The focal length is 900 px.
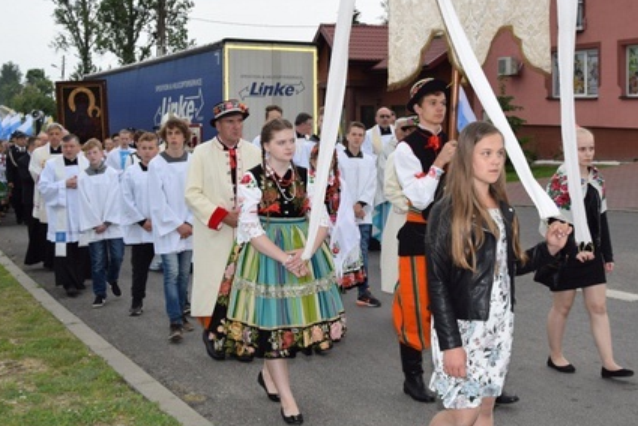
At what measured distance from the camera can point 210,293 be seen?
21.8 feet

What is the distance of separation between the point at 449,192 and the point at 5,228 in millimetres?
17720

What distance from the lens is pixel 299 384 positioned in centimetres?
649

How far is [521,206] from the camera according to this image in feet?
60.8

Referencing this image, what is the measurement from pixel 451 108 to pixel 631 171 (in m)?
18.6

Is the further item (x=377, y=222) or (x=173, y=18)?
(x=173, y=18)

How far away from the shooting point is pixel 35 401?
598 centimetres

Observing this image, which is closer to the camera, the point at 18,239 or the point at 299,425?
the point at 299,425

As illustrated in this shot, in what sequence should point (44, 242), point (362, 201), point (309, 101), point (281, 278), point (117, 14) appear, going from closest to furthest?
1. point (281, 278)
2. point (362, 201)
3. point (44, 242)
4. point (309, 101)
5. point (117, 14)

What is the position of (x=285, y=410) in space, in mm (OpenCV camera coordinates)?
(-202, 1219, 5616)

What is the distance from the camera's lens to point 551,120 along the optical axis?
2944 cm

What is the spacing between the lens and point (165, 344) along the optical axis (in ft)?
25.8

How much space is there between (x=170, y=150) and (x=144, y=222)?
0.92 m

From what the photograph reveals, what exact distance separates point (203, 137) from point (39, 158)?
5930mm

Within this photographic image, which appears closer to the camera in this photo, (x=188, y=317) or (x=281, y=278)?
(x=281, y=278)

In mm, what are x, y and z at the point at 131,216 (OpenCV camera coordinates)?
(-1902, 34, 9173)

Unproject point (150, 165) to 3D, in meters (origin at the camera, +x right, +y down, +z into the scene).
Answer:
(-1.62, -0.46, 8.71)

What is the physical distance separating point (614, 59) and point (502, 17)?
23950 mm

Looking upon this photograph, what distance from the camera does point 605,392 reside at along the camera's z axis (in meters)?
5.95

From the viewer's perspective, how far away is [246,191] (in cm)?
544

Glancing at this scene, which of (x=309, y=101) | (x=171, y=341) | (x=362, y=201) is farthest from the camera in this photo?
(x=309, y=101)

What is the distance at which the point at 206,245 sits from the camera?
6738 millimetres

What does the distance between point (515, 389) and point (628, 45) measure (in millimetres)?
22752
